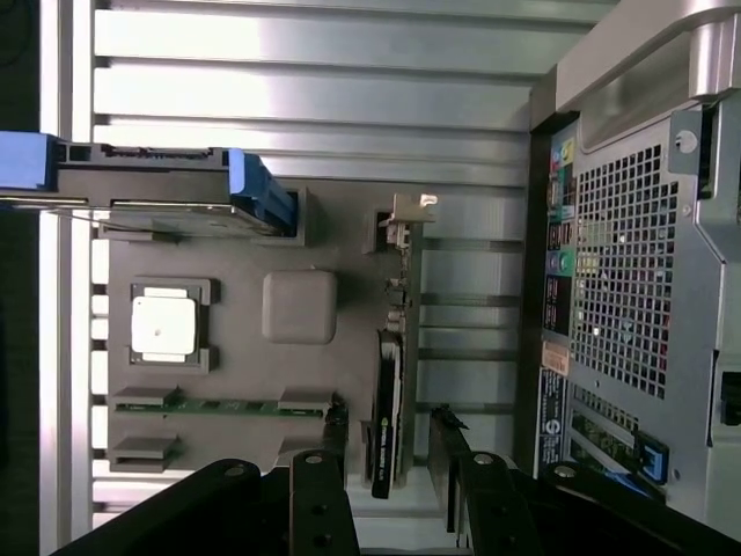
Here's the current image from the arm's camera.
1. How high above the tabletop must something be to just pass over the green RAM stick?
2.7 centimetres.
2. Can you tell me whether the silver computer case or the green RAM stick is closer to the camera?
The silver computer case.
